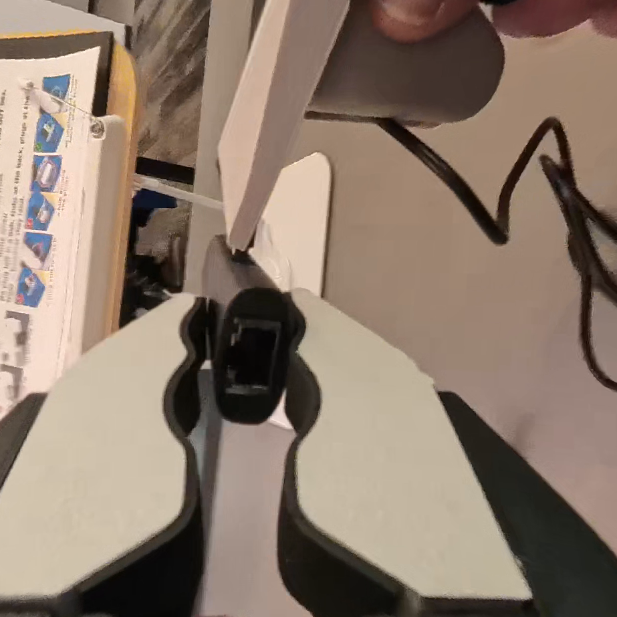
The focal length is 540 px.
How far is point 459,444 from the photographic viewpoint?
0.279 ft

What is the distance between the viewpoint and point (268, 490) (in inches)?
18.43

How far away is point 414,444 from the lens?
8.4 centimetres

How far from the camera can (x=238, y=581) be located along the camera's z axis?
1.634 ft

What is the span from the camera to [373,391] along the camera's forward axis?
9.4 centimetres

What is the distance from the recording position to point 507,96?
30.1cm

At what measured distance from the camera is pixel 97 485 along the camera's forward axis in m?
0.071

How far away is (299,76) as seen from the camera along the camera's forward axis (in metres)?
0.123

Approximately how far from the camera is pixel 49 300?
1.234 feet
